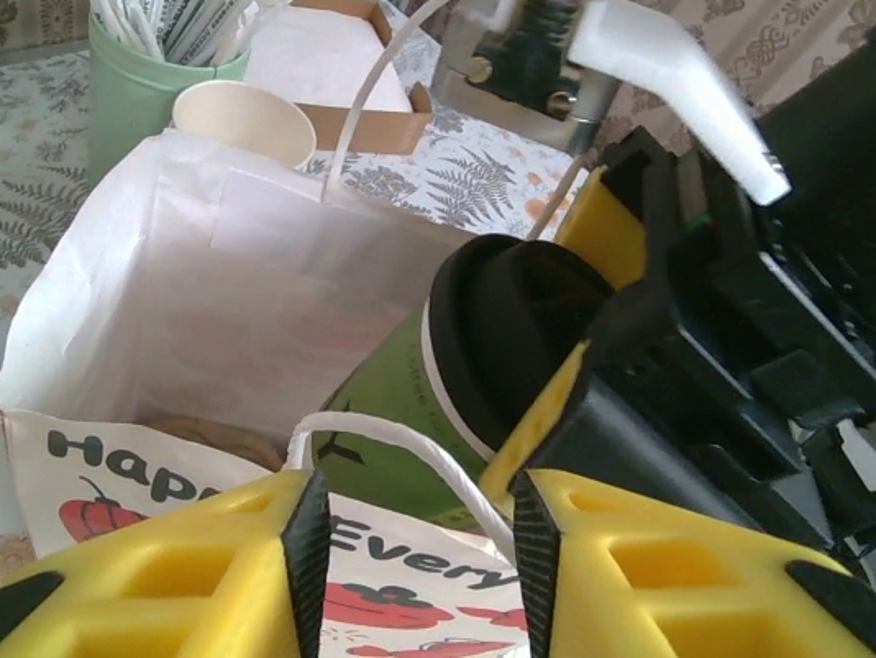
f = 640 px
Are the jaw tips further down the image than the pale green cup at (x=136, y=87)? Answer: Yes
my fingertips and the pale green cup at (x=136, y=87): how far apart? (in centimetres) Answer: 40.2 cm
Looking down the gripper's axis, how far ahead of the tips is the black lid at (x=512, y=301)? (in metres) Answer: 0.085 m
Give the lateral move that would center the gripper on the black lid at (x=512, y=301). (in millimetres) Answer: Right: 26 mm
